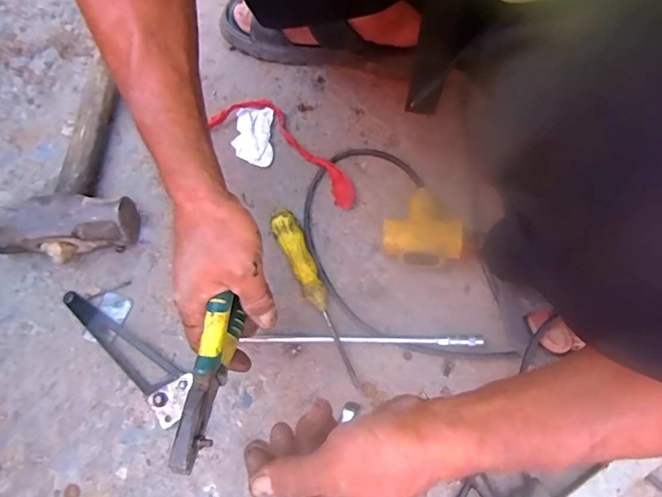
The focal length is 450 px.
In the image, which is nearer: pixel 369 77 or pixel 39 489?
pixel 39 489

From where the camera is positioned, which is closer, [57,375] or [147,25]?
[147,25]

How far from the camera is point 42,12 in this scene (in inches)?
24.91

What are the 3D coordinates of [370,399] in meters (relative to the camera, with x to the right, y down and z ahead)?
(0.041, 0.156, 0.462)

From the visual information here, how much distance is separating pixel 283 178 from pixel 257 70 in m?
0.165

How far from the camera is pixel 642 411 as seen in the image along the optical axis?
0.263 m

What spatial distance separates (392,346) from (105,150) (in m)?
0.406

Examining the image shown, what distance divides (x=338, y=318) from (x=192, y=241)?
0.198m

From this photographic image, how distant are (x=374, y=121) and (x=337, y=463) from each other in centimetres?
41.7

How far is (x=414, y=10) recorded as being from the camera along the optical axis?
51.0 cm

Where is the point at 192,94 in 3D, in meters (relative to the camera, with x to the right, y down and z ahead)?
(-0.104, -0.116, 0.340)

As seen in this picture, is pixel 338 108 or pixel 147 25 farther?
pixel 338 108

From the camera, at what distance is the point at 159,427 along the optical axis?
0.452m

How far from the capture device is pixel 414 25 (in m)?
0.528

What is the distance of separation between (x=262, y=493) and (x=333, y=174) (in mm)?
349

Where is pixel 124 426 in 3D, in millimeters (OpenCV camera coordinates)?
(-207, 178, 450)

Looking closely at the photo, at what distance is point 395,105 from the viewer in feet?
1.853

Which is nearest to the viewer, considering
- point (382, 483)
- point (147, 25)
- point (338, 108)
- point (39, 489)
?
point (382, 483)

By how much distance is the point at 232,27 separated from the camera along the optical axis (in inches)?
23.15

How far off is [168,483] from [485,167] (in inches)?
18.97

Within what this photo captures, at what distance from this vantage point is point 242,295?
34.3cm

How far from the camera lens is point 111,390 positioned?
0.459 meters

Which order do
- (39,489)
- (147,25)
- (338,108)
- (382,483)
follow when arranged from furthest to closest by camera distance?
(338,108) → (39,489) → (147,25) → (382,483)
